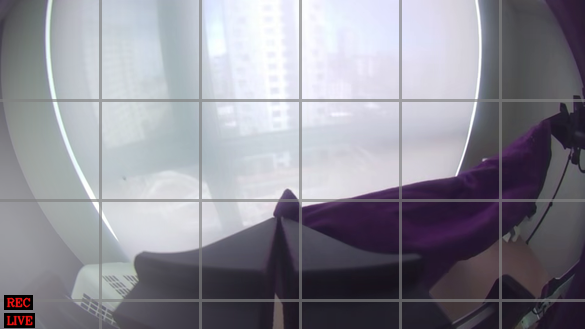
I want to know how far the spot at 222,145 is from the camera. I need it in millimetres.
629 millimeters
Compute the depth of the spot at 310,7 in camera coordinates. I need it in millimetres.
470 millimeters
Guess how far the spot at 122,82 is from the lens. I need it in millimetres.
463 millimeters
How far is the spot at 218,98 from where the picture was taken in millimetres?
561 millimeters
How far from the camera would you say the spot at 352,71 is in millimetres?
588 millimeters
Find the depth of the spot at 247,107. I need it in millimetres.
590 millimeters
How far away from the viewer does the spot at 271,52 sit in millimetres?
526 millimeters
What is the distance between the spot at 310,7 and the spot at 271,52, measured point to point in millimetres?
189 millimeters
